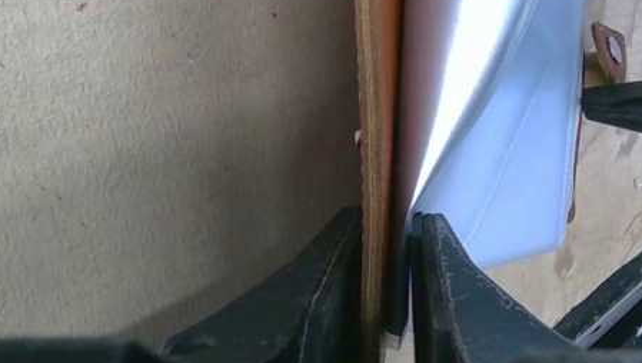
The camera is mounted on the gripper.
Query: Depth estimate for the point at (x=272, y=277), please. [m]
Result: around 0.101 meters
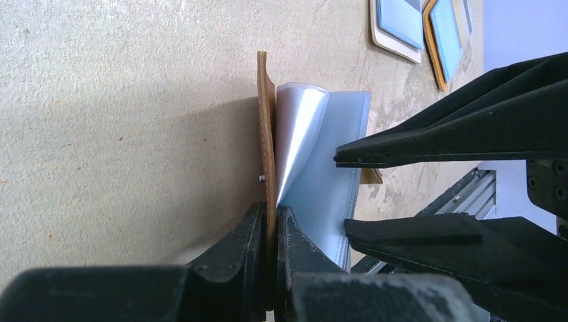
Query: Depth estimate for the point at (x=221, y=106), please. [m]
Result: around 0.159 meters
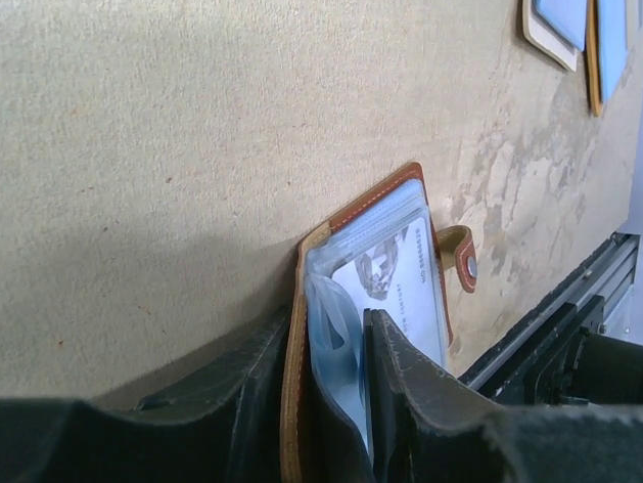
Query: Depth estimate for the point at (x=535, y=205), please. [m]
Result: around 0.300 meters
